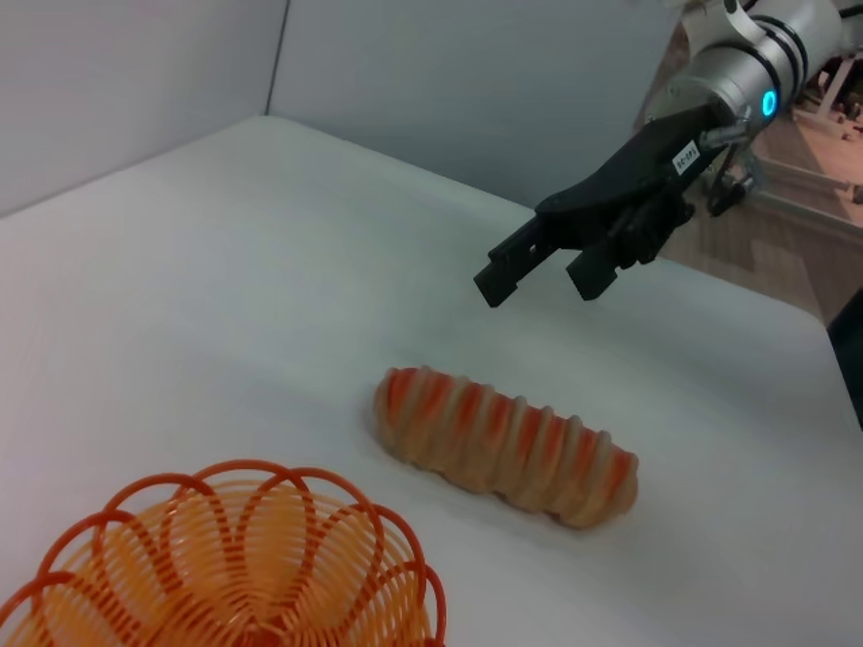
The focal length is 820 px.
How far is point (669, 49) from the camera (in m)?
0.760
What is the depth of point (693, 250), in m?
3.027
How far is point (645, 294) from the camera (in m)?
0.690
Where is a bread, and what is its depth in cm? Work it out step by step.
Position in the image: (506, 446)
Edge pixels: (374, 401), (636, 494)
Size in the image = sqrt((636 - 374)^2 + (494 - 401)^2) = 278 px
Actual size ≈ 13.7 cm
Distance from the camera = focal length * actual size / size in the image = 820 * 13.7 / 278 = 40.4 cm
